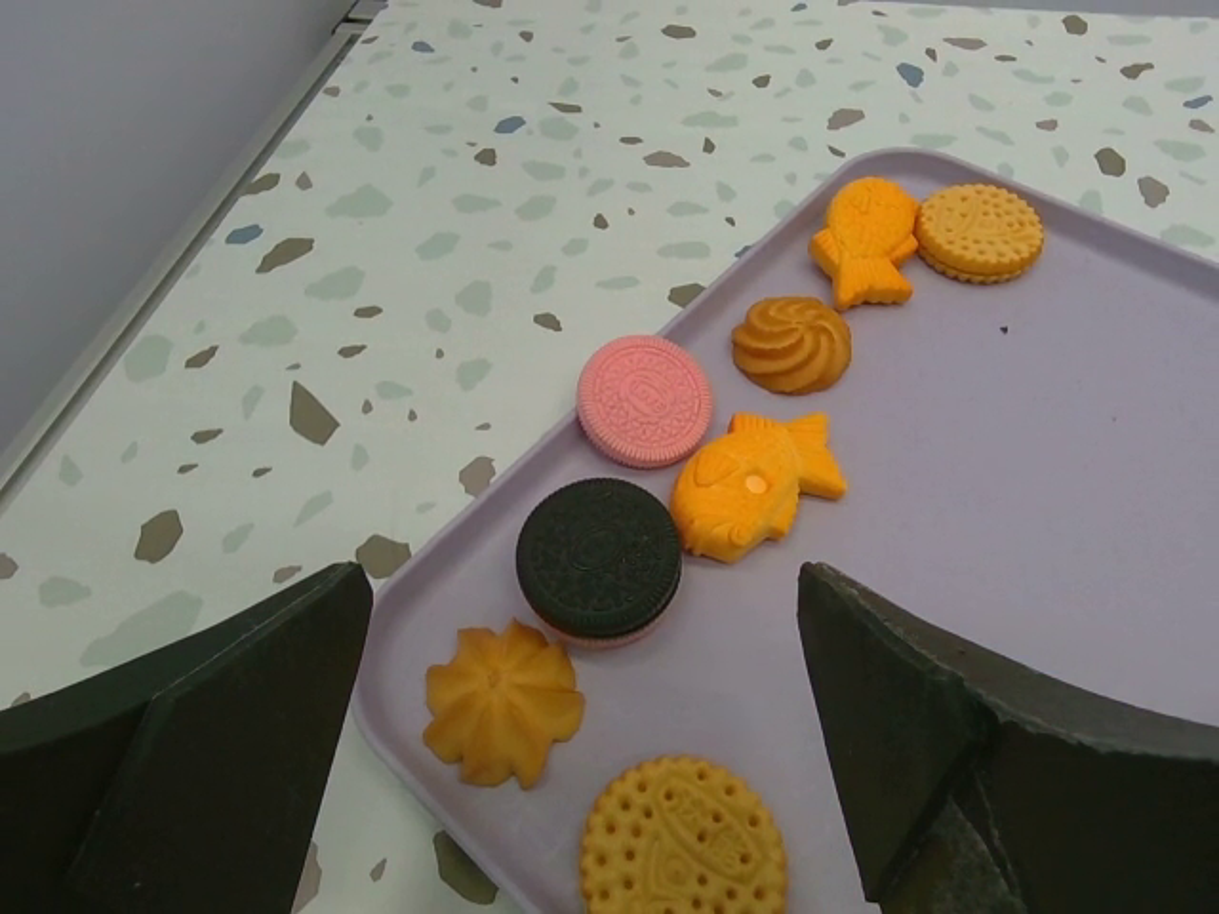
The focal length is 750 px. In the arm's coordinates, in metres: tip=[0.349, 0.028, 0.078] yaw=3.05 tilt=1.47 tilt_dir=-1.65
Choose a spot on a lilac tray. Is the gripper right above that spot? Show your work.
Lilac tray: at (1025, 427)
Spot straight below the gripper: (604, 691)
Error right in the picture ≈ 0.138 m
Error up in the picture ≈ 0.082 m
Picture right, in the arm's axes = (cos(yaw), sin(yaw)) = (cos(3.05), sin(3.05)) = (-0.996, 0.091)
Picture up, in the arm's axes = (-sin(yaw), cos(yaw)) = (-0.091, -0.996)
Move = error right * picture right + error up * picture up = 0.138 * (-0.996, 0.091) + 0.082 * (-0.091, -0.996) = (-0.145, -0.069) m
Goal = tip + move = (0.349, 0.028) + (-0.145, -0.069) = (0.204, -0.041) m
Distance to move = sqrt((-0.145)^2 + (-0.069)^2) = 0.161 m
Lined up (within 0.02 m)? 0.161 >= 0.02, so no
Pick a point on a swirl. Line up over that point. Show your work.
Swirl: at (793, 341)
Spot straight below the gripper: (604, 691)
Error right in the picture ≈ 0.064 m
Error up in the picture ≈ 0.109 m
Picture right, in the arm's axes = (cos(yaw), sin(yaw)) = (cos(3.05), sin(3.05)) = (-0.996, 0.091)
Picture up, in the arm's axes = (-sin(yaw), cos(yaw)) = (-0.091, -0.996)
Move = error right * picture right + error up * picture up = 0.064 * (-0.996, 0.091) + 0.109 * (-0.091, -0.996) = (-0.074, -0.103) m
Goal = tip + move = (0.349, 0.028) + (-0.074, -0.103) = (0.275, -0.075) m
Distance to move = sqrt((-0.074)^2 + (-0.103)^2) = 0.127 m
Lined up to begin with (within 0.02 m)? 0.127 >= 0.02, so no
